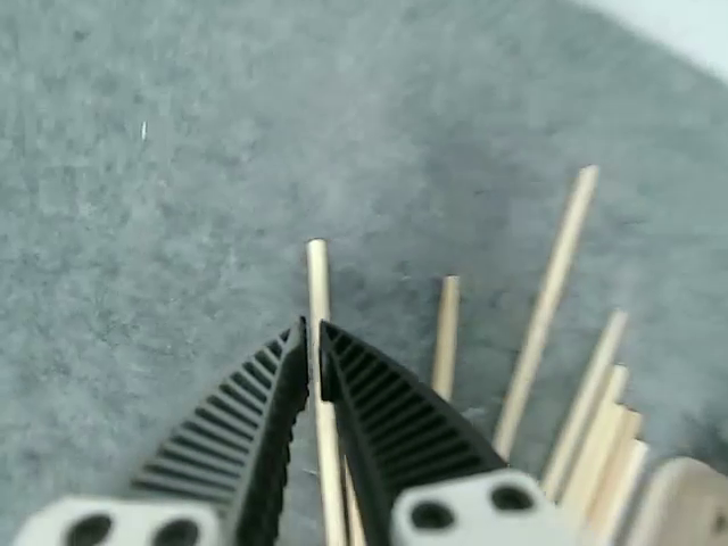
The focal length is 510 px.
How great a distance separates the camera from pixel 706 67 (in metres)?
0.261

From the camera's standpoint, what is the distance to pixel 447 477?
8.1 cm

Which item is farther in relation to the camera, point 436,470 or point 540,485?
point 540,485

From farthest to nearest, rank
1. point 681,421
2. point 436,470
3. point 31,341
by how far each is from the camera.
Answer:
1. point 681,421
2. point 31,341
3. point 436,470

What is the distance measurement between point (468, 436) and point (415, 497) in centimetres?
2.0

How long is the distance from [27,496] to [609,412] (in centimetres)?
21.2

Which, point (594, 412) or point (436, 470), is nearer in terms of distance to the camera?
point (436, 470)

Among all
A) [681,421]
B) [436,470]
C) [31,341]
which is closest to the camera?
[436,470]

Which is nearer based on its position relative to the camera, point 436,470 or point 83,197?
point 436,470

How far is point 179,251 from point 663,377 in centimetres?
20.5

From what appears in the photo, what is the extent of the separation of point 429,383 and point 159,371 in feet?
0.323

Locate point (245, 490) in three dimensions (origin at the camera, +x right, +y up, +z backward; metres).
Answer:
(-0.018, -0.033, -0.080)

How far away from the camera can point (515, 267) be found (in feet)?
0.707

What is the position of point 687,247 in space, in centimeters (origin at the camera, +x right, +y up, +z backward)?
(15.0, 1.2, -23.7)

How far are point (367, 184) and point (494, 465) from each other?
0.473ft

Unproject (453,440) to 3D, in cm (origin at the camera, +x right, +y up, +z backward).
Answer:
(1.6, -2.8, -8.8)

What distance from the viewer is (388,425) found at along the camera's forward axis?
93 millimetres

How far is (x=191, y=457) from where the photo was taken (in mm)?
87

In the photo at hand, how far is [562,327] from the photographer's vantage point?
0.705ft

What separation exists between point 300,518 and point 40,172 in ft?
0.492

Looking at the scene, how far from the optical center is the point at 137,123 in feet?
0.629

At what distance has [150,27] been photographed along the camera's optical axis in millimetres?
201

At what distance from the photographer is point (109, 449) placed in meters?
0.169
